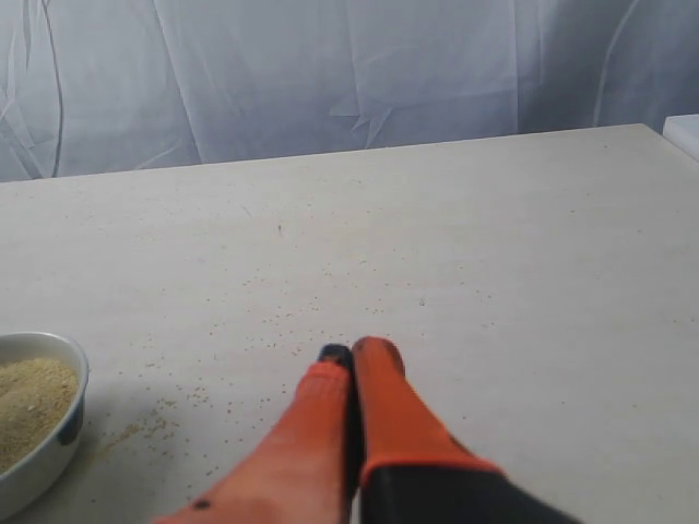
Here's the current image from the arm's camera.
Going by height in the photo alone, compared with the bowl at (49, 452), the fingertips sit higher.
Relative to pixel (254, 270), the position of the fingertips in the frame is lower.
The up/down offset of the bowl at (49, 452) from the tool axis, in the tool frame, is 118 mm down.
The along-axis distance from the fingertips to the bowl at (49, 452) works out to 117 mm.
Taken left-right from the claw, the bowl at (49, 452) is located 148 mm left.
